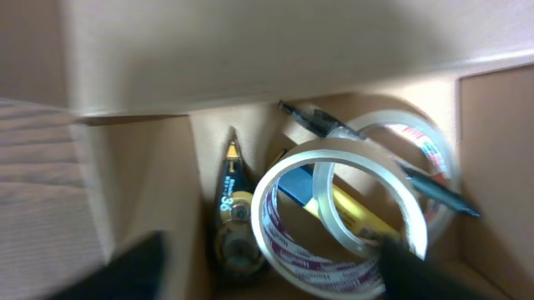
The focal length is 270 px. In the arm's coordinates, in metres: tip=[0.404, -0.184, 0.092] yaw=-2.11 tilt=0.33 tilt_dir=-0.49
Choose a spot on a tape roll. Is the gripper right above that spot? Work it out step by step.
Tape roll: at (335, 280)
Spot straight below the gripper: (269, 197)
Error right in the image ~ 0.040 m
Error up in the image ~ -0.053 m
Image right, in the arm's axes = (cos(yaw), sin(yaw)) = (cos(-2.11), sin(-2.11)) = (-0.513, -0.858)
Image up, in the arm's axes = (-sin(yaw), cos(yaw)) = (0.858, -0.513)
Move = error right * image right + error up * image up = 0.040 * (-0.513, -0.858) + (-0.053) * (0.858, -0.513) = (-0.066, -0.007) m
Goal = tip + move = (0.404, -0.184) + (-0.066, -0.007) = (0.338, -0.191) m
Length of the move = sqrt((-0.066)**2 + (-0.007)**2) = 0.066 m
Lined up (within 0.02 m)? 0.066 >= 0.02, so no
